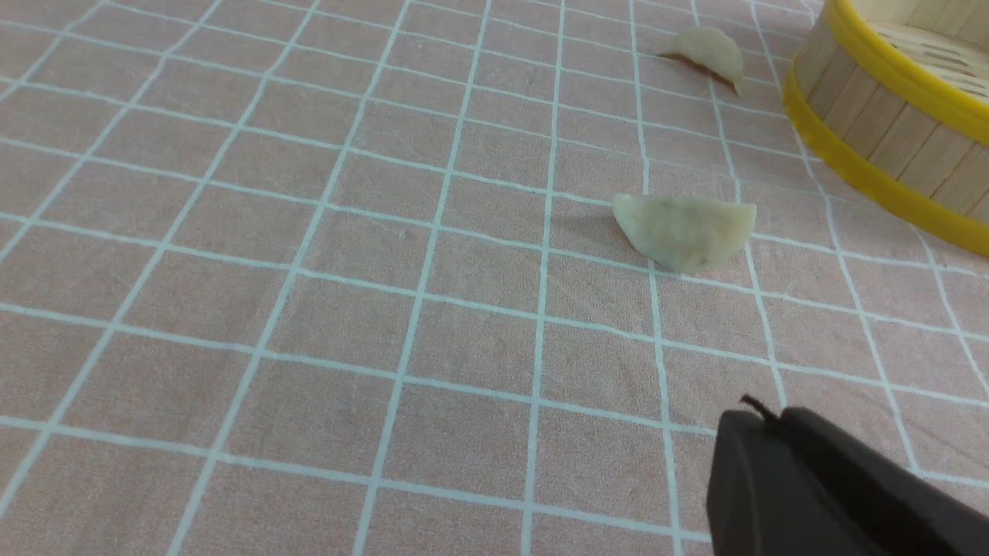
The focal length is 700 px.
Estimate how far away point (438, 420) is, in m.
0.24
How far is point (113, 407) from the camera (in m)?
0.22
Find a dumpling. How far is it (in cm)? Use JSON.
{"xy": [688, 232], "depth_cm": 32.4}
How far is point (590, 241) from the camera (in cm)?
32.9
